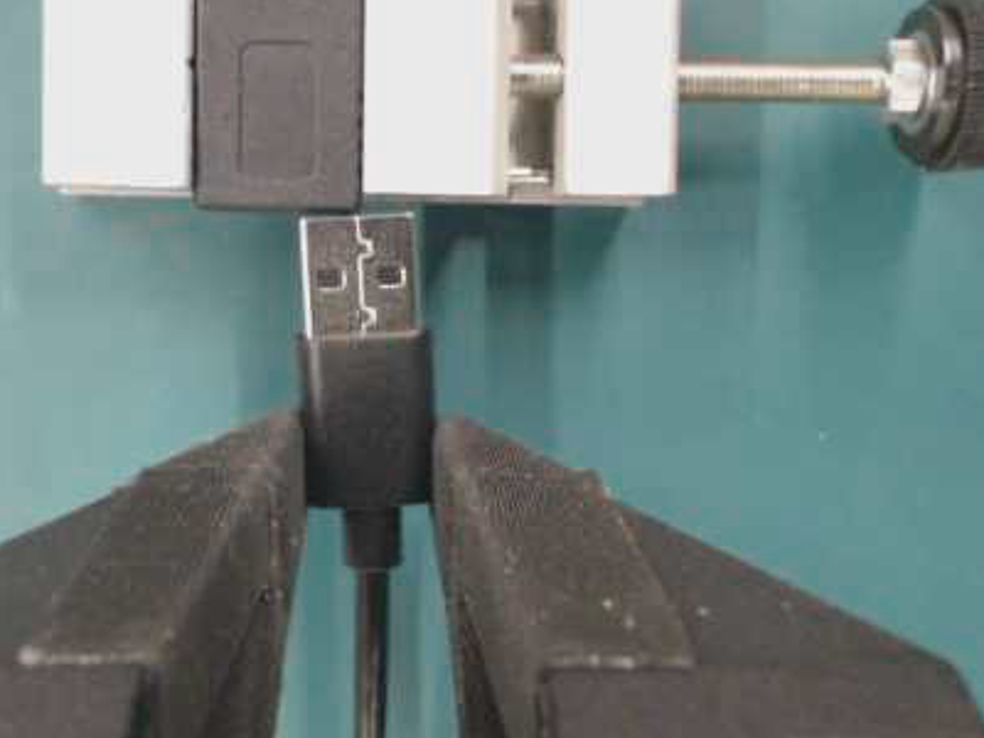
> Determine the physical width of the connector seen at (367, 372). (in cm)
About 1.2 centimetres.
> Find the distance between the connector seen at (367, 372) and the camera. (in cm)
About 14.7 centimetres.
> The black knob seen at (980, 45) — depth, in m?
About 0.153 metres.
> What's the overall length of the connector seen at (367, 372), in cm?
About 3.4 centimetres.
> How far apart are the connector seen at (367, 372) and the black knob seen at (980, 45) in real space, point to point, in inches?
About 2.6 inches.
